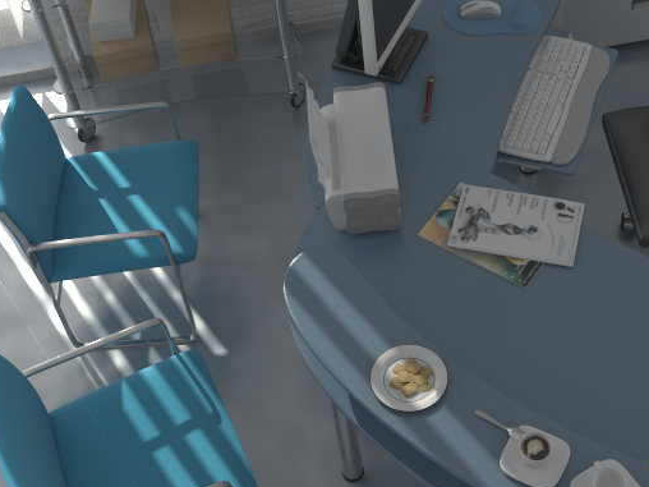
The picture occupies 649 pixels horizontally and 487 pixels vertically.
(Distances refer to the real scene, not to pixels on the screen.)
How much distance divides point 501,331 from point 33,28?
8.87 ft

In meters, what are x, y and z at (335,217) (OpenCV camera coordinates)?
(0.03, -0.06, 2.79)

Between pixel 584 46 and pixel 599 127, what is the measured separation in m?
0.81

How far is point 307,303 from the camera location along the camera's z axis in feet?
8.31

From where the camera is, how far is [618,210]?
3.75 m

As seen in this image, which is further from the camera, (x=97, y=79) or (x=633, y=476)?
(x=97, y=79)

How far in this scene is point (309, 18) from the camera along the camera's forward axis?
4434 millimetres

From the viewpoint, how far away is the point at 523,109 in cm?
309

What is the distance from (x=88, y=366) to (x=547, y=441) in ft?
5.86

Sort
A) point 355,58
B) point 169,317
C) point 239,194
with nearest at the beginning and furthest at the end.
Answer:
point 355,58 < point 169,317 < point 239,194

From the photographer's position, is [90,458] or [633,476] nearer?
[633,476]

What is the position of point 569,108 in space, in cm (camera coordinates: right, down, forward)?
(67, -37, 309)

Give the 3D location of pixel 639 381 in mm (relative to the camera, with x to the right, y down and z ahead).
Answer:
(681, 297, 2497)

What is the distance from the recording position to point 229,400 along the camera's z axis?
11.3 feet

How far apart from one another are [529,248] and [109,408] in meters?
1.17

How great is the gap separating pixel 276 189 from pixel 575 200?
102cm

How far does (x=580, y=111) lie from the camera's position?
3.08 meters

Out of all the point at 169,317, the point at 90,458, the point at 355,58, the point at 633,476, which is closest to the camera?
the point at 633,476

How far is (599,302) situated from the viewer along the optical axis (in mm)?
2631

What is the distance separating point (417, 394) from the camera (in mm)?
2363

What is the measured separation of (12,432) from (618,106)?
2.43 meters

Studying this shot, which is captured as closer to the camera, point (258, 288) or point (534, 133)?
point (534, 133)

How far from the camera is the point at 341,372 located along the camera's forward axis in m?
2.42
